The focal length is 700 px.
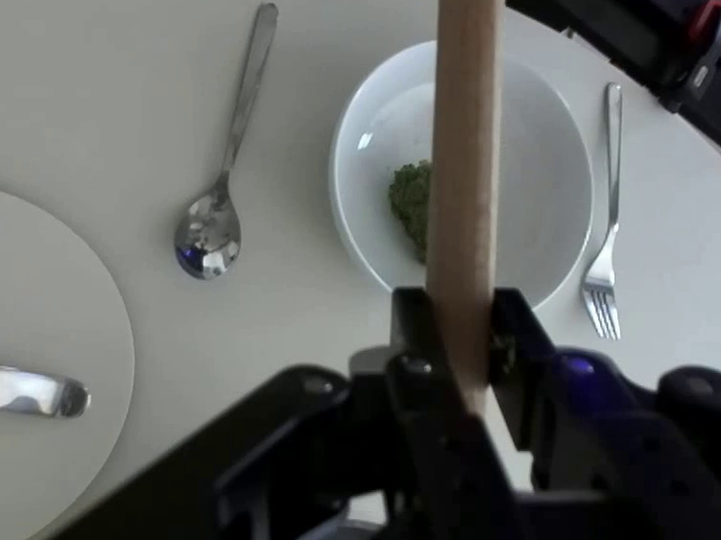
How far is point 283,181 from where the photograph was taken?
45.0cm

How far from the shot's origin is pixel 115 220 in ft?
1.352

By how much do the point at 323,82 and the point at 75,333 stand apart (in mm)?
223

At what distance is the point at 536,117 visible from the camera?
47.3 cm

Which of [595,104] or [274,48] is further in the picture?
[595,104]

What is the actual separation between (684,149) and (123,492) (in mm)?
564

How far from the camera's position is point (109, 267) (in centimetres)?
40.9

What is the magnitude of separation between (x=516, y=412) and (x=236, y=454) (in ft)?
0.213

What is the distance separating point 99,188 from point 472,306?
31.3 cm

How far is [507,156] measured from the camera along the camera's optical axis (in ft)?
1.617

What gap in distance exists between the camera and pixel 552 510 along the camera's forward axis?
0.312 ft

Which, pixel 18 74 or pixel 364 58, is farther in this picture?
pixel 364 58

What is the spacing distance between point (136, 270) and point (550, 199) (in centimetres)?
27.4

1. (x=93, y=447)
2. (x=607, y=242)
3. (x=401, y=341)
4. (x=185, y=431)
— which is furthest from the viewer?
(x=607, y=242)

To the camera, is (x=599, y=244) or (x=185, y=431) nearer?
(x=185, y=431)

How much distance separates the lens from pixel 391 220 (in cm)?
46.0

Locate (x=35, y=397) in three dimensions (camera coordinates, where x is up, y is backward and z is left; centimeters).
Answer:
(-6.8, -36.7, 17.3)

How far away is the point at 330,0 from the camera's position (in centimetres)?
46.9

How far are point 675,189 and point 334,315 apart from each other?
29.5cm

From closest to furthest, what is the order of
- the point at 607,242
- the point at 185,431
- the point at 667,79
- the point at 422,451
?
the point at 422,451, the point at 185,431, the point at 607,242, the point at 667,79

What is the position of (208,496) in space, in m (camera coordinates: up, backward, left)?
(-0.030, -0.093, 0.020)

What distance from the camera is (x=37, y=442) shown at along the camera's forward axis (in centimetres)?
37.9

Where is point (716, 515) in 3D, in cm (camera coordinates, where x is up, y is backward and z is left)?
(-2.9, -8.5, -4.2)
